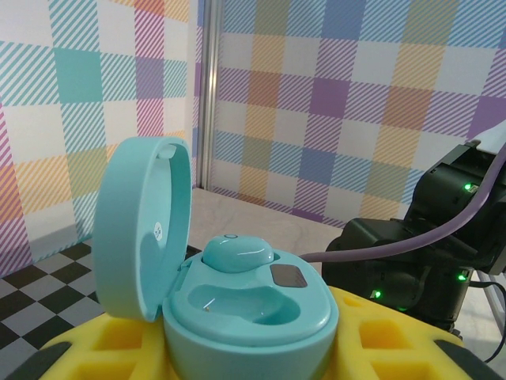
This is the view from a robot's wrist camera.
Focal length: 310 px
Provide the 3D position vector of the tiny teal earbud in the camera's frame, axes x right, y down, z forward, in centimetres.
-0.5, 1.7, 8.5
